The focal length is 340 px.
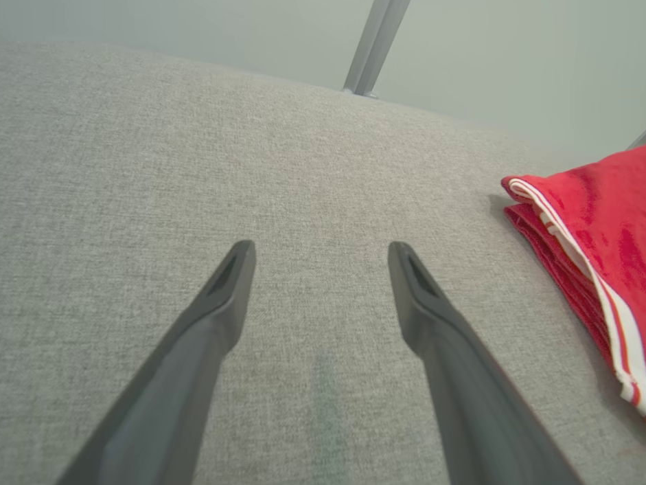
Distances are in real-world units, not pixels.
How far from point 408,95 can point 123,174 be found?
0.694m

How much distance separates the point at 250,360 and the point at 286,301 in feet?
0.098

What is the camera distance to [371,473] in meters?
0.118

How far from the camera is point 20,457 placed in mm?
90

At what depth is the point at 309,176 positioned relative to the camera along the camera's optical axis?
0.210 metres

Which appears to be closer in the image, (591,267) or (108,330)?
(108,330)

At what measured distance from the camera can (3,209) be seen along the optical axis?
134mm

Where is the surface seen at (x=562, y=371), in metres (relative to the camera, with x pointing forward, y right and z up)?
(0.174, 0.123, -0.067)

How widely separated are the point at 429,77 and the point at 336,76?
0.665 feet

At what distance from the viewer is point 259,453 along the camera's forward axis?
11.1 centimetres

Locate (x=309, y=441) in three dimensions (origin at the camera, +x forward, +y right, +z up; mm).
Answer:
(118, -5, -70)

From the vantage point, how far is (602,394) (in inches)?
6.81

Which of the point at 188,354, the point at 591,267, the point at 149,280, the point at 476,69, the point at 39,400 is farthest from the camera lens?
the point at 476,69

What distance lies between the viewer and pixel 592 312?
199mm

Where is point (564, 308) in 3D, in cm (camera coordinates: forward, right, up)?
(20.5, 14.6, -4.0)

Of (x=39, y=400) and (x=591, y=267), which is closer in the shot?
(x=39, y=400)

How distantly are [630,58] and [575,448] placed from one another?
1.039m

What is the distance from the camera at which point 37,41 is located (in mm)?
226

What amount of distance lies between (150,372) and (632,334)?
0.234 m

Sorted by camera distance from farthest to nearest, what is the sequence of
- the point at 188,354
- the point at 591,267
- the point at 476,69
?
the point at 476,69 → the point at 591,267 → the point at 188,354

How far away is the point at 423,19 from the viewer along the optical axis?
605mm

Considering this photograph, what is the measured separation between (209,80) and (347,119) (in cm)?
11.3

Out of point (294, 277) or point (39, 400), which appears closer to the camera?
point (39, 400)
